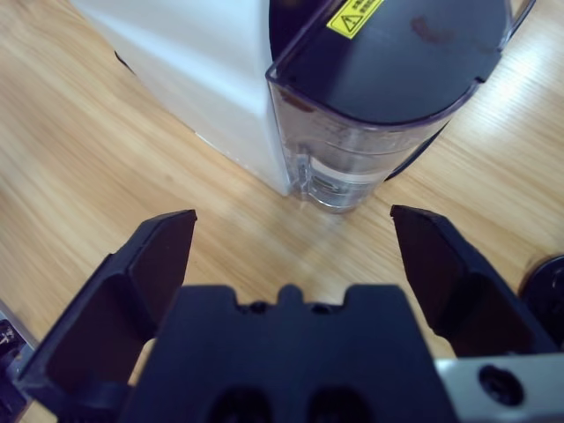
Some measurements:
Q1. Is it the spot at pixel column 302, row 54 or the spot at pixel column 144, row 191 that's closer to the camera?
A1. The spot at pixel column 302, row 54.

Q2. Not the pixel distance, the real one: how far is the spot at pixel column 7, row 154 from the spot at pixel column 520, row 252?
A2. 56.5 cm.

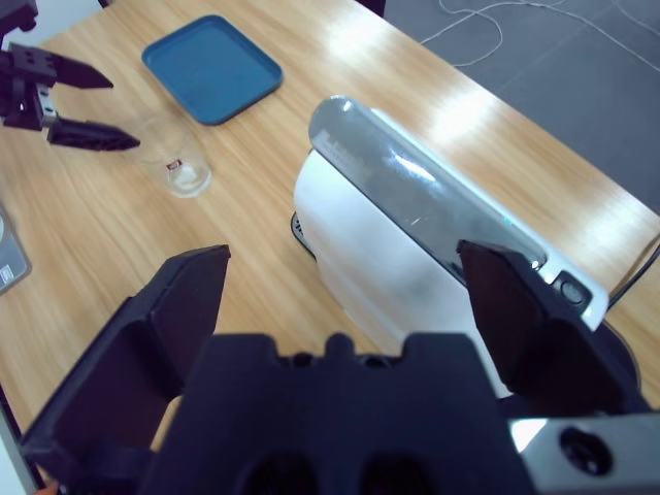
Q3. Is it the spot at pixel column 62, row 161 or the spot at pixel column 635, row 366 that's closer to the camera?
A3. The spot at pixel column 635, row 366.

Q4. Not the pixel distance, the real one: how far is the spot at pixel column 372, row 126 from the spot at pixel column 62, row 161?
A4. 52.7 cm.

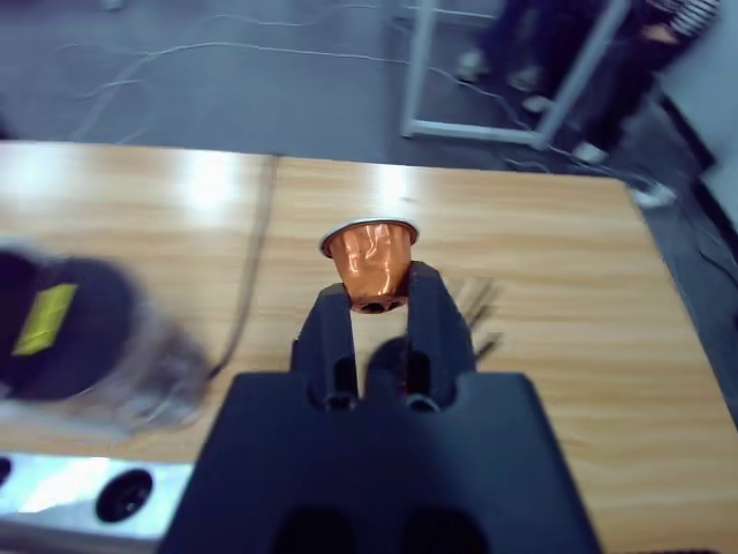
Q5. Is it the spot at pixel column 592, row 148 or the spot at pixel column 513, row 254 that's closer to the camera?
A5. The spot at pixel column 513, row 254.

Q6. Not the pixel distance, the real one: how far is the spot at pixel column 180, row 165 from the spot at pixel column 513, row 254?
A6. 50.6 cm.

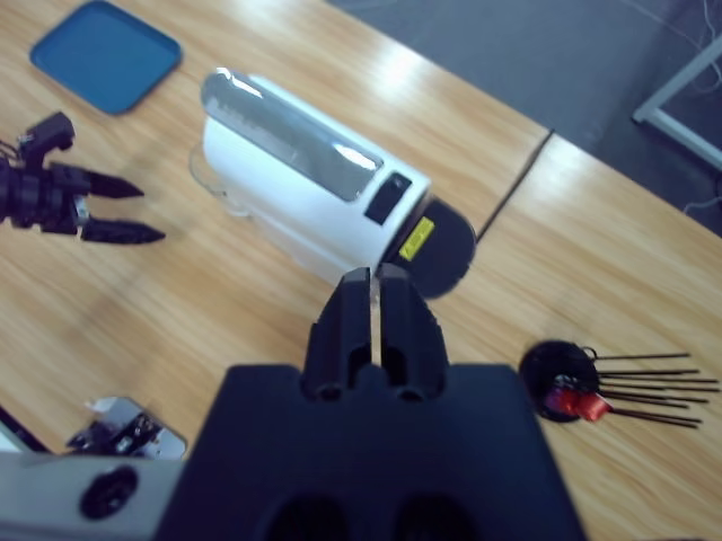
Q7. Is it the spot at pixel column 35, row 409 or the spot at pixel column 98, row 210 that's closer to the camera?
A7. The spot at pixel column 35, row 409.

Q8. Not the pixel distance, the real one: how far is the spot at pixel column 334, row 25 from the spot at pixel column 598, row 290?
A8. 61.5 cm.

